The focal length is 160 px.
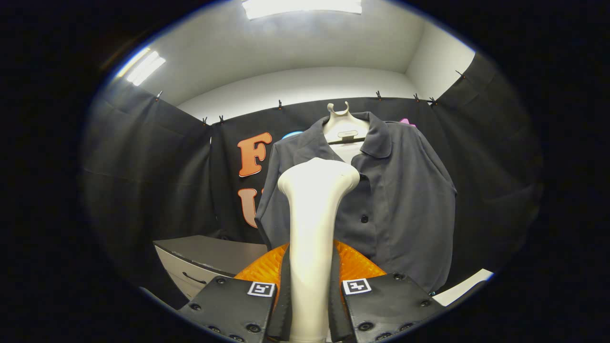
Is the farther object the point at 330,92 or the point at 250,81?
the point at 250,81

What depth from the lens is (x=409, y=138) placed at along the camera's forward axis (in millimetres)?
316

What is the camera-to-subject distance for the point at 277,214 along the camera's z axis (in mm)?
312

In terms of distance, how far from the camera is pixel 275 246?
0.275 metres

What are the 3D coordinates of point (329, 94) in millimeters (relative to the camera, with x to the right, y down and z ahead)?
(253, -1145, 1603)

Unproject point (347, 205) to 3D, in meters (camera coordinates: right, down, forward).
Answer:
(0.077, 0.062, 0.295)

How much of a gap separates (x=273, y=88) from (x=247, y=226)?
74.54 inches

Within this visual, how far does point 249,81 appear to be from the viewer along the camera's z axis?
71.09 inches

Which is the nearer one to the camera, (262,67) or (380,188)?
(380,188)

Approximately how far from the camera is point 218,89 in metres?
1.864

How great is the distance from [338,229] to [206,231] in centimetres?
103.8

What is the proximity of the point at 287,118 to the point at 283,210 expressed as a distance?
96.3 cm

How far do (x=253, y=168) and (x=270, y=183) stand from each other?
755 millimetres

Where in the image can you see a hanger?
(344, 125)

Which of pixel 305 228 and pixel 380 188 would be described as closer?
pixel 305 228

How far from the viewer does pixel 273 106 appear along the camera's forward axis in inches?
45.05

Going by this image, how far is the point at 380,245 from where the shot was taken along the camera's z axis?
0.847 feet

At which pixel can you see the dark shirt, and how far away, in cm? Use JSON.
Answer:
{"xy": [400, 200], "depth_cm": 28.1}

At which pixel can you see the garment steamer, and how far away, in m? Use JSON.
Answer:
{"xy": [314, 228], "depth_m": 0.117}

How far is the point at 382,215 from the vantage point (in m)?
0.274
